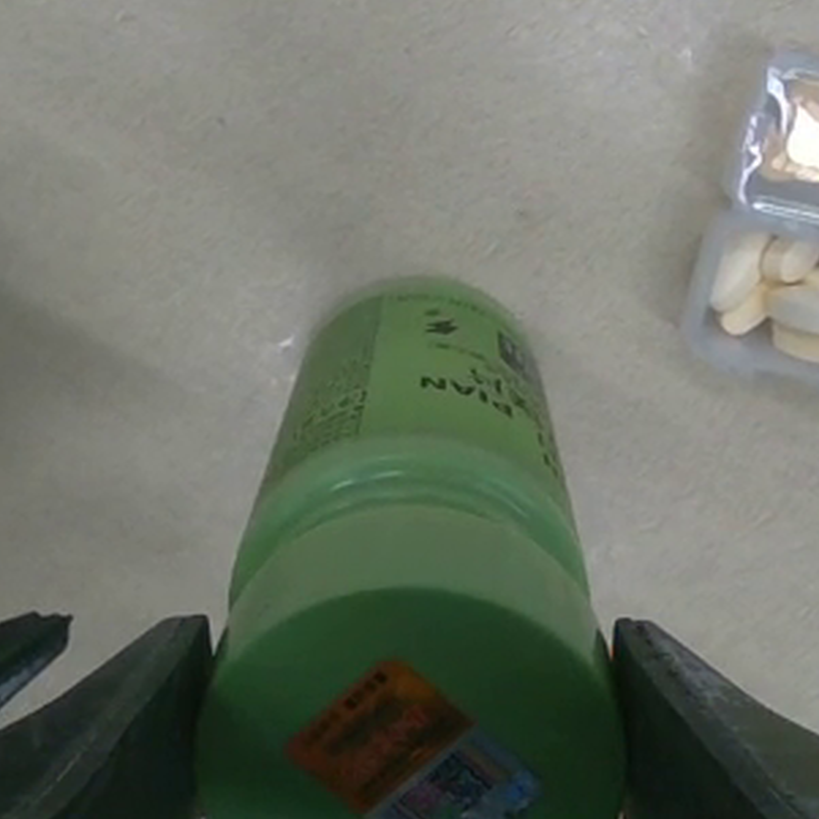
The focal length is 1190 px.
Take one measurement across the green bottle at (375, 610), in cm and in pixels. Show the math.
Physical size ≈ 4.0 cm
Opposite edges: (227, 610), (591, 610)
Size in pixels = 591 − 227 = 364 px
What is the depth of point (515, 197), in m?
0.233
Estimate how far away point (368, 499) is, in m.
0.146
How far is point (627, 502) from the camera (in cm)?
25.3
